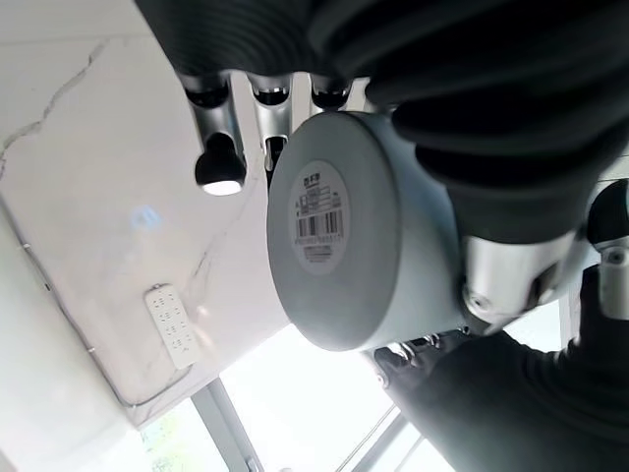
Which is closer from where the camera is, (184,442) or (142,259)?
(142,259)

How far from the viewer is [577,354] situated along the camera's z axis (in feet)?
0.46

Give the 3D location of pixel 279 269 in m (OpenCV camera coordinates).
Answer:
(-0.016, 0.006, 0.121)

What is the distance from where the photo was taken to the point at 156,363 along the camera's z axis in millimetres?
708

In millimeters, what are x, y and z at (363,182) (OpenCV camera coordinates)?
(12, -19, 82)

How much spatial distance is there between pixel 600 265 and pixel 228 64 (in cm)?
14.5

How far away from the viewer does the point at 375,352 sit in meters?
0.17

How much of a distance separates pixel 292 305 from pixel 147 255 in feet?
2.26

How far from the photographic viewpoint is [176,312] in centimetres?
71.3

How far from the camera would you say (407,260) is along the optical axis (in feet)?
0.25

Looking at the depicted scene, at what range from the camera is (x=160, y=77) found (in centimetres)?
69.5

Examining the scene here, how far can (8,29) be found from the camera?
536 mm

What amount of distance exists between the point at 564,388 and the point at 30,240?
2.561 ft

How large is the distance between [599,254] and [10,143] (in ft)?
2.68

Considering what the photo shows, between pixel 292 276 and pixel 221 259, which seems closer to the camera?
pixel 292 276

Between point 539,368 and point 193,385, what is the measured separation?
79.3 centimetres

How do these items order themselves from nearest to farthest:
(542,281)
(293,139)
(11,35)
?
(542,281)
(293,139)
(11,35)

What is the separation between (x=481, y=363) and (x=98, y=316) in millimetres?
725

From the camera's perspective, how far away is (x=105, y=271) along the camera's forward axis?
2.109 feet

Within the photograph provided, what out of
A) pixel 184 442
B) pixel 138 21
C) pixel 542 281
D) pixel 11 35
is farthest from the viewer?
pixel 184 442

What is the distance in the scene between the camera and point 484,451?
13.7 centimetres

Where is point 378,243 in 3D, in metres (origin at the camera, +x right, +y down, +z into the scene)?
(0.015, -0.003, 0.078)

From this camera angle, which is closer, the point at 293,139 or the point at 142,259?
the point at 293,139
